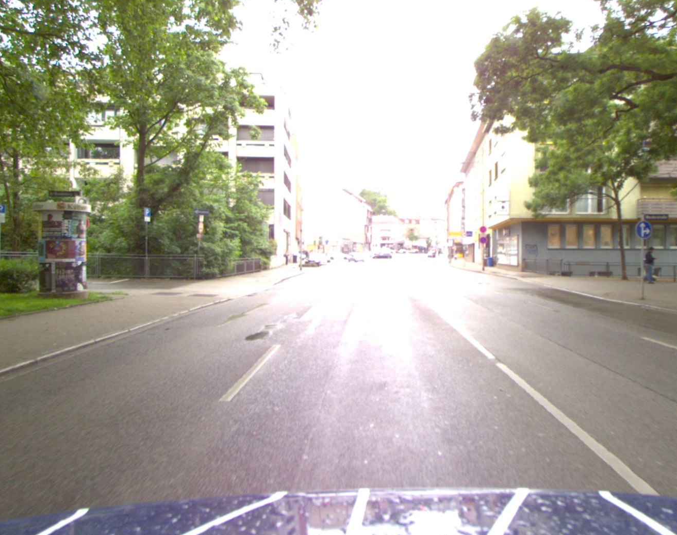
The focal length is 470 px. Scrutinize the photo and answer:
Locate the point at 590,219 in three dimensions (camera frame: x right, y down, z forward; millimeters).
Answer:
(17787, -3373, 31793)

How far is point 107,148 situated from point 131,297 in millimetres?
31477

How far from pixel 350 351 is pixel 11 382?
4.76 m

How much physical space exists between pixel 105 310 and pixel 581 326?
1209 centimetres

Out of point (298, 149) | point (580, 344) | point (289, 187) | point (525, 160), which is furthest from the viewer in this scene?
point (298, 149)

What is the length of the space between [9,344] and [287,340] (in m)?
4.85

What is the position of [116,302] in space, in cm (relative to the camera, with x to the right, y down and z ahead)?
(-675, 105, 1494)

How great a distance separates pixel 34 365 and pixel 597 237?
115 feet

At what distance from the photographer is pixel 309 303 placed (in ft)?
51.0

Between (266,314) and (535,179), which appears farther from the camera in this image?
(535,179)

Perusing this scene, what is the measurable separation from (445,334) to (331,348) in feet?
7.68

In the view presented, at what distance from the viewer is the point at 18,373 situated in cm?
697

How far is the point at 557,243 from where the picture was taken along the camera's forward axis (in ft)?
109

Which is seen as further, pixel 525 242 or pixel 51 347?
pixel 525 242

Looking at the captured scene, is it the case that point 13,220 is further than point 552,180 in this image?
Yes

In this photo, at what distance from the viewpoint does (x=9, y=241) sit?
26781mm

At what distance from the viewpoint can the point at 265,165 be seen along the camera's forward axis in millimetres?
46526

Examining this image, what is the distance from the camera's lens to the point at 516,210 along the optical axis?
1264 inches

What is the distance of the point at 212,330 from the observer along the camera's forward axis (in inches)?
411

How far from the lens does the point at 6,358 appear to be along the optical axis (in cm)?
773

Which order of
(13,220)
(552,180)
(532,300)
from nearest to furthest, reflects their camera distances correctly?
1. (532,300)
2. (552,180)
3. (13,220)

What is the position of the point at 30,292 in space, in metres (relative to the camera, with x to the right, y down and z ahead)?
(-10.40, 0.81, 16.72)

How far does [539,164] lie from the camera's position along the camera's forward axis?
86.3 ft
